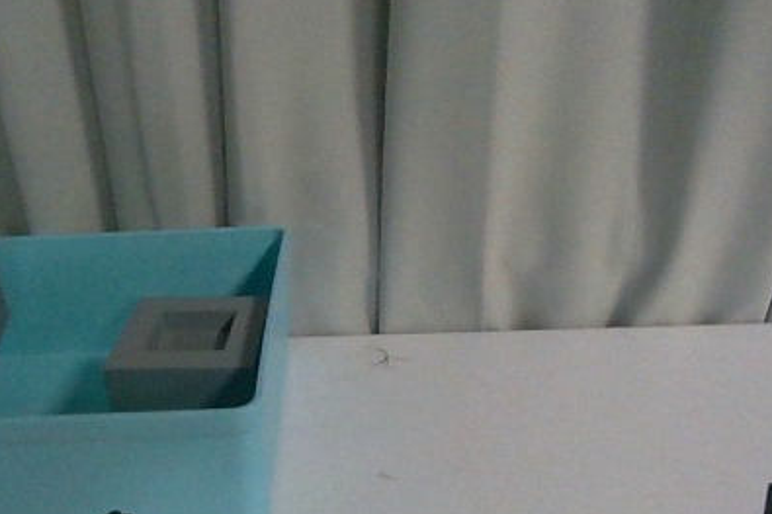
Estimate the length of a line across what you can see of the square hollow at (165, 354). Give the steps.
Physical size: about 8.9 cm
Opposite edges: (109, 356), (258, 352)
Size in pixels = sqrt((258 - 109)^2 + (356 - 352)^2) = 149 px
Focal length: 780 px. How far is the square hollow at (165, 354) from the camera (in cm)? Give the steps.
Distance = focal length * physical size / size in pixels = 780 * 8.9 / 149 = 46.6 cm
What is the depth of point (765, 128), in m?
0.545
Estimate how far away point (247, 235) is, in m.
0.576
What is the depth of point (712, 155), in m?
0.557
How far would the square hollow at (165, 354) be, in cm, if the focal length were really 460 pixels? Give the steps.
Distance = focal length * physical size / size in pixels = 460 * 8.9 / 149 = 27.5 cm
